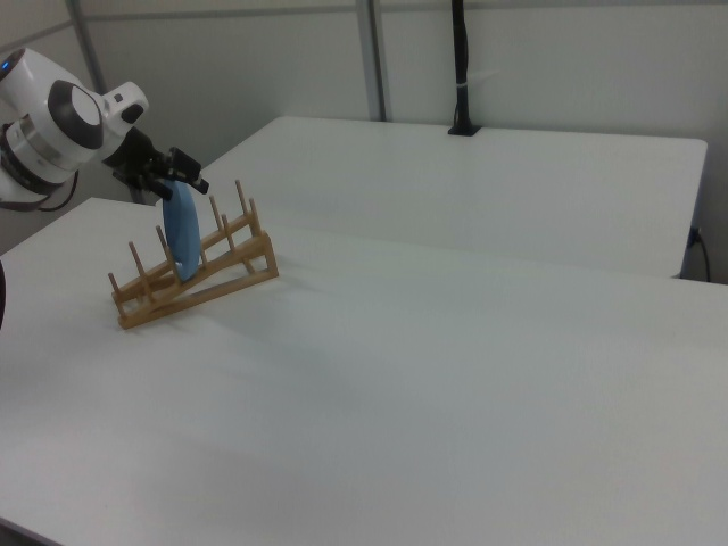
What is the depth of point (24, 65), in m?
0.913
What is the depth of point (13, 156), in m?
0.901
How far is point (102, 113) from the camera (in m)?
1.010
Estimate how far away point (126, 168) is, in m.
1.077
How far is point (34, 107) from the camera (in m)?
0.897
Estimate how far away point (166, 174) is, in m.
1.120
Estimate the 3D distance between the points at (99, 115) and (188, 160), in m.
0.186
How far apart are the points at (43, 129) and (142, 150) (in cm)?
19.8
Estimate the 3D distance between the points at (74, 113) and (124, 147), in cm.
15.6
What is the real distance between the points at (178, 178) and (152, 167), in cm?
4.2
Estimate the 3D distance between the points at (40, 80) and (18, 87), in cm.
2.8
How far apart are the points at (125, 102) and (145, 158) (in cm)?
9.4
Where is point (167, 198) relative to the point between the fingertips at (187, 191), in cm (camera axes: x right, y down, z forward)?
-3.8, 1.0, 1.6
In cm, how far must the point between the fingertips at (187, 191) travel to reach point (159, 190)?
4.8
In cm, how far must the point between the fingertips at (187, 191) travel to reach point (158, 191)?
4.9
